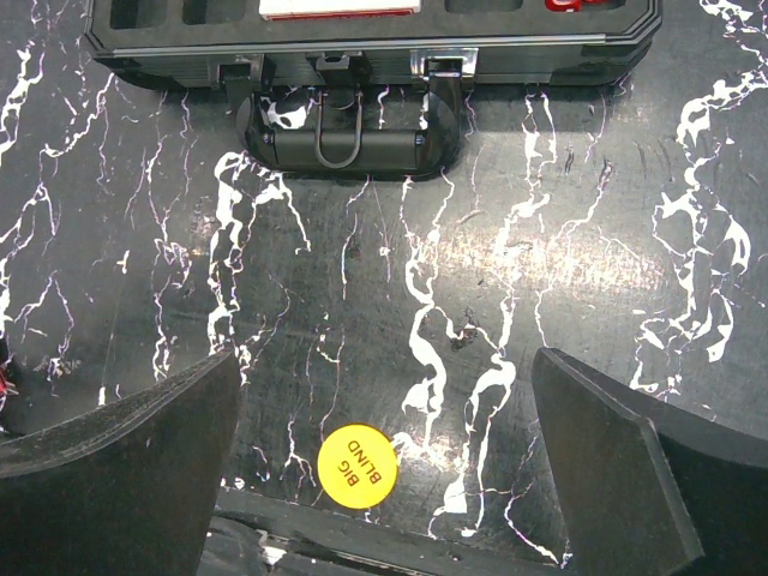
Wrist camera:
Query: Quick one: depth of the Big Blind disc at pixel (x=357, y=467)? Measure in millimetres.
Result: 310
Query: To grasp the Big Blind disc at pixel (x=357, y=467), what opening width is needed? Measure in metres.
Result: 0.050
